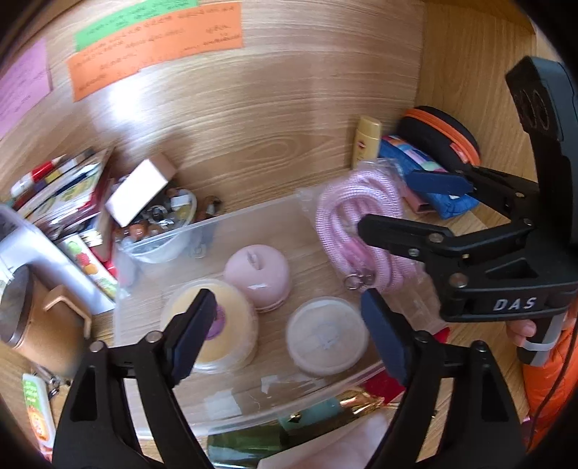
(1) Is the spot at (120, 367) located more distant from the camera compared to the spot at (117, 261)?
Solution: no
(2) checking depth order, the spot at (433, 112) or the spot at (126, 383) nearer the camera?
Solution: the spot at (126, 383)
(3) Quick one: the spot at (326, 97) or the spot at (233, 246), which is farther out from the camera?
Solution: the spot at (326, 97)
(4) Does the gap between the lens and the spot at (362, 390) exceed 7 centimetres?
Solution: yes
(5) distance the spot at (120, 367) and the spot at (126, 383)
Roughly is fine.
Solution: 7 centimetres
(6) how far is the spot at (433, 112) from the spot at (362, 390) in real life
Roughly is fine.
Solution: 38 centimetres
